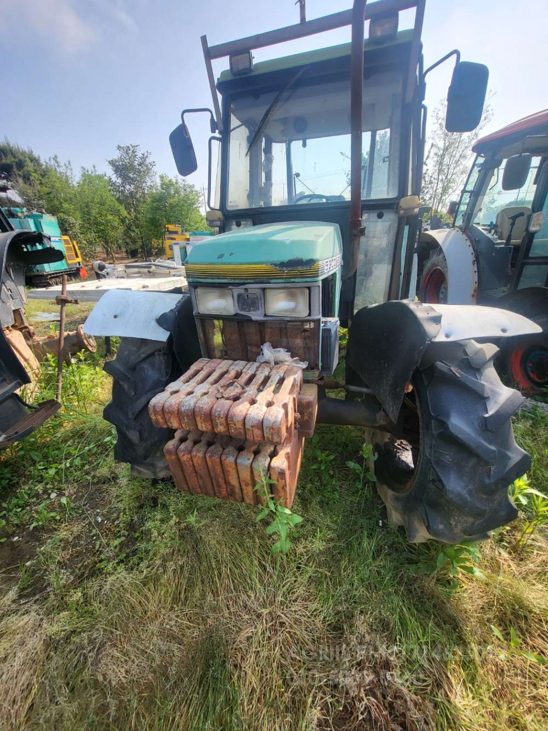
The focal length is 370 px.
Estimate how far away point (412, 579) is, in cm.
183.7
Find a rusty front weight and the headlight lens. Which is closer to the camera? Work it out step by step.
Rusty front weight: at (235, 428), depth ~ 146.7 cm
Headlight lens: at (287, 302), depth ~ 178.9 cm
Depths: 146.7 < 178.9
Closer to the camera: rusty front weight
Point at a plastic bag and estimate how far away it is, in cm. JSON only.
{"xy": [278, 357], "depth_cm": 188.0}
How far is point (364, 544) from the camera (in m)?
1.979
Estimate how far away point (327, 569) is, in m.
1.892
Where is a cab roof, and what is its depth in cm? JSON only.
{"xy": [312, 57], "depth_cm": 250.2}
